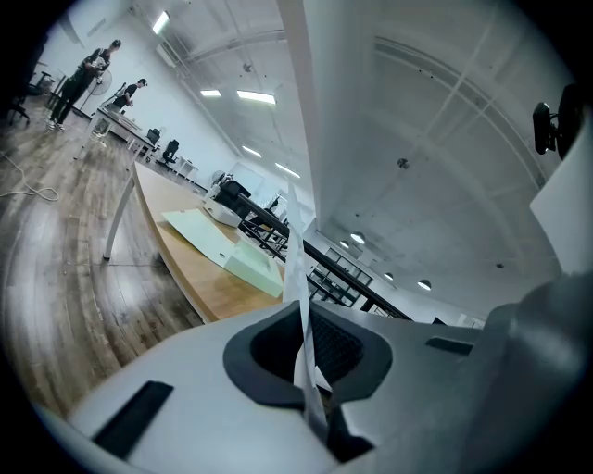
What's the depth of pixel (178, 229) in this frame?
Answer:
41.8 centimetres
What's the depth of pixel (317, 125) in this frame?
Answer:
146.6 centimetres
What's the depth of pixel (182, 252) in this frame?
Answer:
37.3 centimetres
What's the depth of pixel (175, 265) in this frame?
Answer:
31.4 centimetres
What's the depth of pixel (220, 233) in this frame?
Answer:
73.3 centimetres
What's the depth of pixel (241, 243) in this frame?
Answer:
77.2 centimetres
